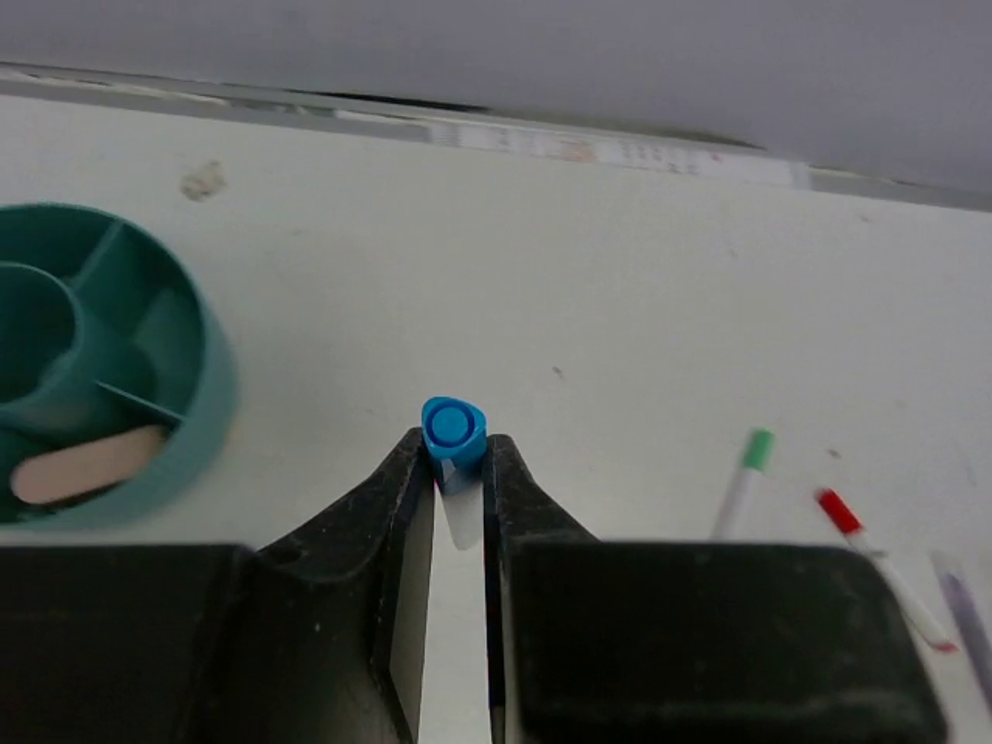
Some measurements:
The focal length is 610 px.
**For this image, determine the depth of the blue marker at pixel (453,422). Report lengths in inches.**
5 inches

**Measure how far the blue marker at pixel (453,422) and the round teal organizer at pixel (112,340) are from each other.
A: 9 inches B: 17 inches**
A: 9 inches

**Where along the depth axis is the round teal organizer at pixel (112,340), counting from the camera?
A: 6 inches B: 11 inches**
B: 11 inches

